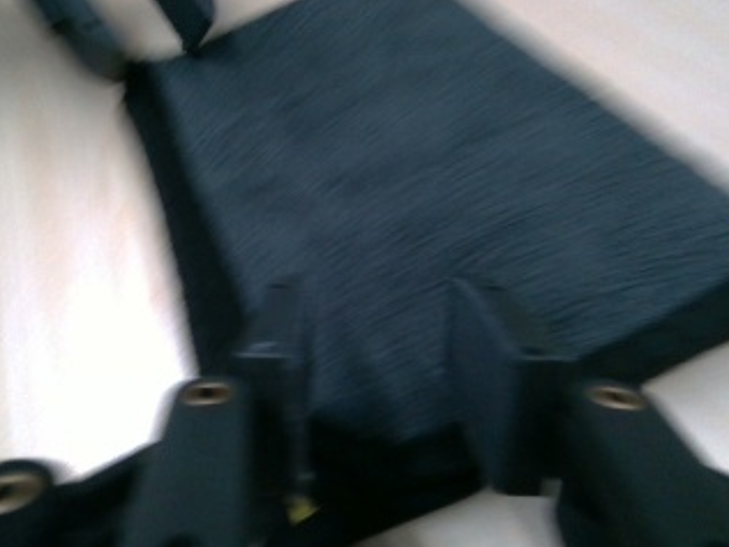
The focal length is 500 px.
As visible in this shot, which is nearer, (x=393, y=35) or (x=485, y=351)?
(x=485, y=351)

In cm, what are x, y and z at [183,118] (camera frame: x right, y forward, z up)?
(-6.7, 18.1, 5.7)

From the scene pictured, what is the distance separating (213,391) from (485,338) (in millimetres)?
42

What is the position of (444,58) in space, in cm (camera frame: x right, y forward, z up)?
(2.8, 17.8, 7.5)

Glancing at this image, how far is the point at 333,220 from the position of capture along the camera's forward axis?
13.7 centimetres

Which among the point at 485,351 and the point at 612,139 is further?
the point at 612,139

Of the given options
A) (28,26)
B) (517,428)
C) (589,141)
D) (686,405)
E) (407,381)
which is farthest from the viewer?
(28,26)

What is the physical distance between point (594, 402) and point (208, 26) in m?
0.179

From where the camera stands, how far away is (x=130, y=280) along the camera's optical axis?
157 millimetres

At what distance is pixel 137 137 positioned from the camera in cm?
19.2

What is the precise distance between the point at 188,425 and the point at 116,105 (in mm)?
200

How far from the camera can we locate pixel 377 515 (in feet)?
0.291

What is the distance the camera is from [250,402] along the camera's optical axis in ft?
0.220

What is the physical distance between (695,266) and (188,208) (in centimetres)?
13.8

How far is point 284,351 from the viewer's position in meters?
0.071

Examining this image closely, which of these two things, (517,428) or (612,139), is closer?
(517,428)

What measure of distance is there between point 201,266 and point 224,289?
0.016 meters

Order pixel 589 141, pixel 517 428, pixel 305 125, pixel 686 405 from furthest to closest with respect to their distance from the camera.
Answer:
1. pixel 305 125
2. pixel 589 141
3. pixel 686 405
4. pixel 517 428

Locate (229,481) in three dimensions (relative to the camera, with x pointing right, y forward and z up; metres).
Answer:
(-0.014, 0.052, -0.022)

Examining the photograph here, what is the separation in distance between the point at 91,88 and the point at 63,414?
0.160 m

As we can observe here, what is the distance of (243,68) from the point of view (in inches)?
7.49

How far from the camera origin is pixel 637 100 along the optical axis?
0.651 ft

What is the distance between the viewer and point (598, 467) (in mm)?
59
